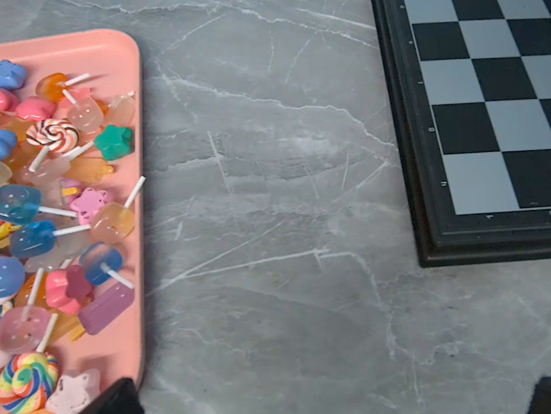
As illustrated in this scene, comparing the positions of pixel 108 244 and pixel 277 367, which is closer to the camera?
pixel 277 367

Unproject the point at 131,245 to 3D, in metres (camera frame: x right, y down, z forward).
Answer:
(-0.083, 0.020, 0.255)

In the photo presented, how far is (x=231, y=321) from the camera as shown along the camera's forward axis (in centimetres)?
23.2

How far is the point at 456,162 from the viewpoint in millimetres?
215

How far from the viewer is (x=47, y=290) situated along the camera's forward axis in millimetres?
228

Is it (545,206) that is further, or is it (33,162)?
(33,162)

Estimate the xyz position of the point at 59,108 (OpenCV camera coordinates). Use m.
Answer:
(-0.152, -0.068, 0.306)

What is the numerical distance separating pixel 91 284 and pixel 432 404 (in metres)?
0.194

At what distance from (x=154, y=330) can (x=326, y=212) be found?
116 millimetres

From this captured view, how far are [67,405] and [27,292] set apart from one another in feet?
0.217

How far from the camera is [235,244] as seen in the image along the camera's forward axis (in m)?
0.251

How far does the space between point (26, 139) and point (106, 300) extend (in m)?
0.120

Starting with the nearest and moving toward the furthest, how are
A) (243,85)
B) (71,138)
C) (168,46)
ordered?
1. (71,138)
2. (243,85)
3. (168,46)

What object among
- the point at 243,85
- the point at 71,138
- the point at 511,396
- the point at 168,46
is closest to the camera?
the point at 511,396

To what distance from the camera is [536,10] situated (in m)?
0.260

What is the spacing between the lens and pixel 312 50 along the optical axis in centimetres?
31.6

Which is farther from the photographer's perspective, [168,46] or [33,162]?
[168,46]

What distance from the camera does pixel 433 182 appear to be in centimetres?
21.1

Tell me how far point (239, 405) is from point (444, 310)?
0.120 metres

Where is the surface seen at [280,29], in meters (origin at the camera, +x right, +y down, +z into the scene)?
(0.006, -0.142, 0.330)

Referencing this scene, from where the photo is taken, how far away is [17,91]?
320 millimetres

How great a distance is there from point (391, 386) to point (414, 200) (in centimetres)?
10.3

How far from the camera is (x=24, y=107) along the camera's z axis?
0.297 meters
